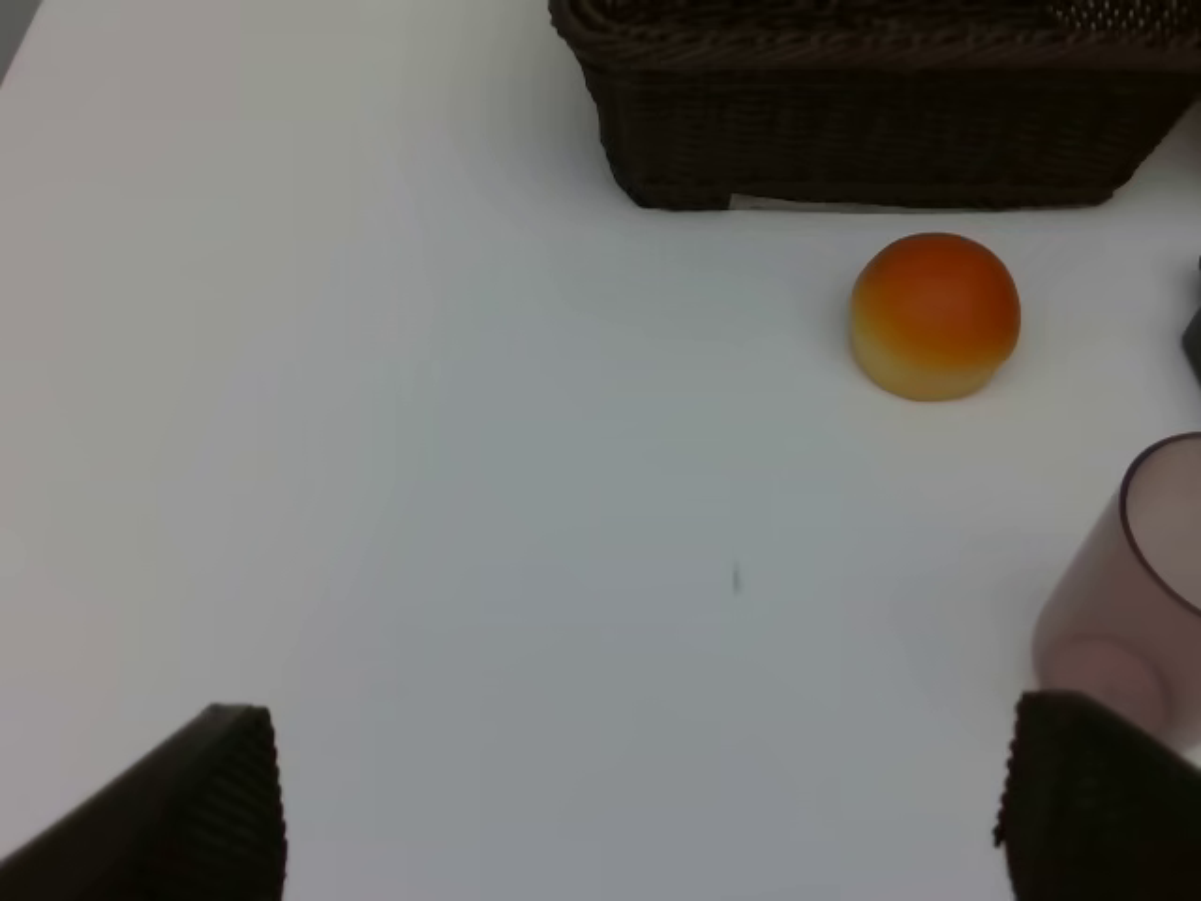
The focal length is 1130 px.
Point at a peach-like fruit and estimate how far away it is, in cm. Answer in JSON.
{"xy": [935, 314], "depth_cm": 44.0}
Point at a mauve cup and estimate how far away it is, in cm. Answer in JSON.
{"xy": [1136, 582], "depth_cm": 30.8}
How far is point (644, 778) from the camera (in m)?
0.371
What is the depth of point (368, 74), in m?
0.585
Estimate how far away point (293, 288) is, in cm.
49.8
